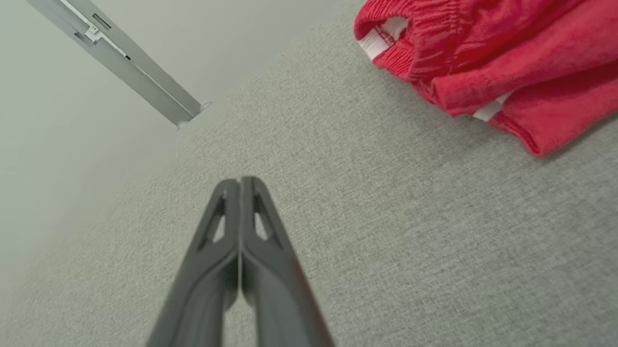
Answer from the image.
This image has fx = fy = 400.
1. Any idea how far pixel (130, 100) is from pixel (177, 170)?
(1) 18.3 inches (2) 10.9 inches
(1) 18.3 inches
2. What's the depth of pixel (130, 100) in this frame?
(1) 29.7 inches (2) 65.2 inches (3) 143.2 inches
(1) 29.7 inches
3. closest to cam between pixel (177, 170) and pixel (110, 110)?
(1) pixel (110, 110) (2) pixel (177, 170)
(2) pixel (177, 170)
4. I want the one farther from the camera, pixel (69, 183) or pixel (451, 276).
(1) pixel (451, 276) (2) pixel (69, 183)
(2) pixel (69, 183)
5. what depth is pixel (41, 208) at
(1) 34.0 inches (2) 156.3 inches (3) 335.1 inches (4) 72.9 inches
(1) 34.0 inches
